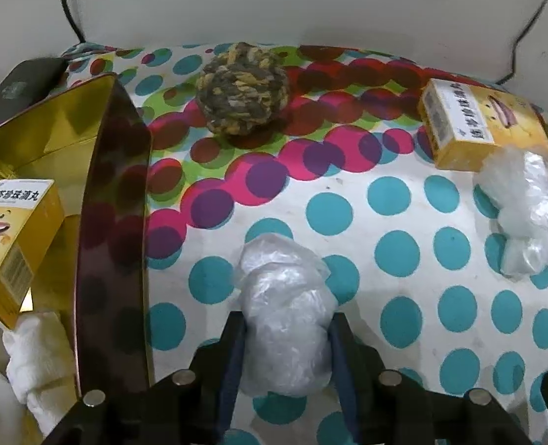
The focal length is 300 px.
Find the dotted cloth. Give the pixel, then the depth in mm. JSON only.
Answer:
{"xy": [390, 253], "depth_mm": 145}

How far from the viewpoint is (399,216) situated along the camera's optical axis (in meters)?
0.15

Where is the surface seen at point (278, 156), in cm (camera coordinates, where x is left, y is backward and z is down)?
(-0.2, -17.3, -3.8)

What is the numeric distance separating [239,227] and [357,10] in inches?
7.16

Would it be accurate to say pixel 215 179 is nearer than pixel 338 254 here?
No

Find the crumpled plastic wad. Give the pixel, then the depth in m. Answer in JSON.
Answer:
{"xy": [287, 323], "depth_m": 0.107}

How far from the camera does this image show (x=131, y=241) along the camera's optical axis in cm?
14.2

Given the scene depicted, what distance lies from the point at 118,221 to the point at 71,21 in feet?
0.83

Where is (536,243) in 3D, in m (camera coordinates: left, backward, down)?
(-0.134, -0.112, 0.009)

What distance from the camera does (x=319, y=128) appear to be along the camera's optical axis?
7.04 inches

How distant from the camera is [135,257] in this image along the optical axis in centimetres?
14.3

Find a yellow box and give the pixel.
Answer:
[0, 243]

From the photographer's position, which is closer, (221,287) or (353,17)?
(221,287)

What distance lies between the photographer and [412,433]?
1.96 inches

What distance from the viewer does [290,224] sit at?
0.15 meters

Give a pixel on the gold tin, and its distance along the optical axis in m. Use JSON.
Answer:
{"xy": [114, 215], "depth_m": 0.128}

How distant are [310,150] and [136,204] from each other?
103mm

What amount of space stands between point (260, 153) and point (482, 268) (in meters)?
0.14

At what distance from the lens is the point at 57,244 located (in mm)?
157

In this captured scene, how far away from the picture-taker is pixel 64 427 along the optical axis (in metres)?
0.05

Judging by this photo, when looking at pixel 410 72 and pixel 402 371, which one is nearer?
pixel 402 371
